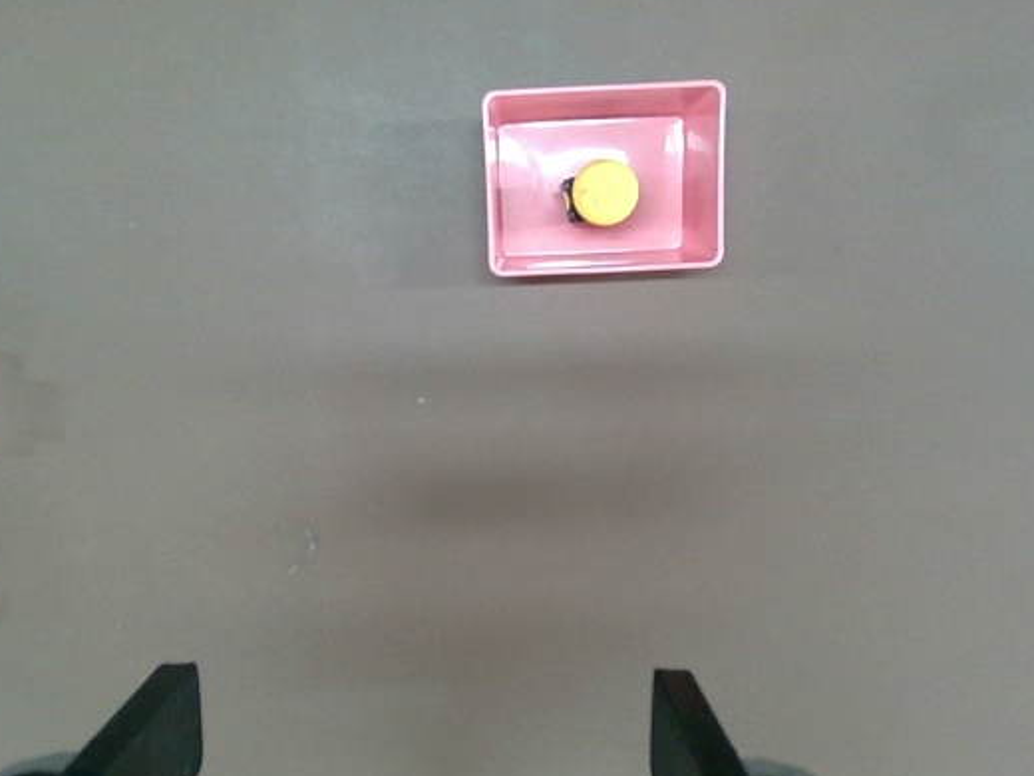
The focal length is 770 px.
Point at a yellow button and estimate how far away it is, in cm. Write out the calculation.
Pixel: (605, 188)
Edges: (571, 193), (637, 193)
Size in pixels = 637 - 571 = 66 px
Physical size ≈ 3.9 cm
Distance from the camera = focal length · physical size / size in pixels = 770 · 3.9 / 66 = 45.5 cm
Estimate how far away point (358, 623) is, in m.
0.605
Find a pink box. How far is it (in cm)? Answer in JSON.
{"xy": [663, 128], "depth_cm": 51.8}
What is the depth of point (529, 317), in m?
0.553
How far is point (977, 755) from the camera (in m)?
0.624
